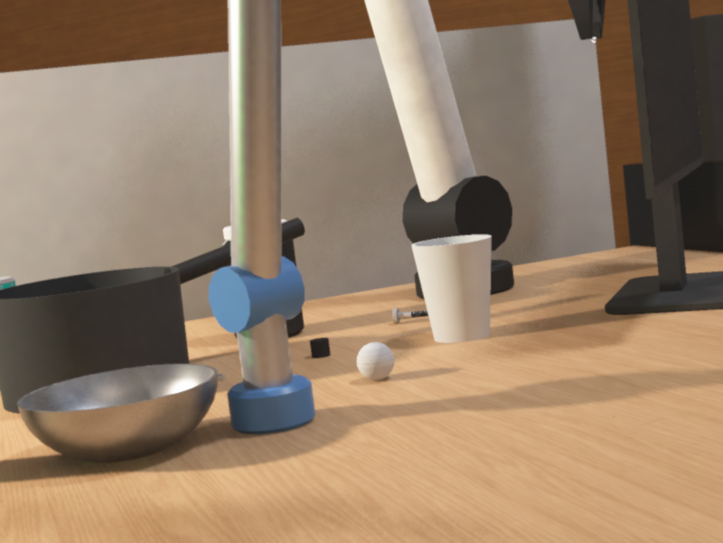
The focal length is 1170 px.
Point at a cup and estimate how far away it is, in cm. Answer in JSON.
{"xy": [456, 286], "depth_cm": 123.6}
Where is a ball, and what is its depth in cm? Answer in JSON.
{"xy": [375, 361], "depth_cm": 109.2}
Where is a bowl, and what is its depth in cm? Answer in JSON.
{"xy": [121, 422], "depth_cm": 87.7}
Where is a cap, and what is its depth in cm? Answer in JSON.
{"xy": [320, 347], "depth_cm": 125.8}
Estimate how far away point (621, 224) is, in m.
3.94
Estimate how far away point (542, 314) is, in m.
1.36
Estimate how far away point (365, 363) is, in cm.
109.4
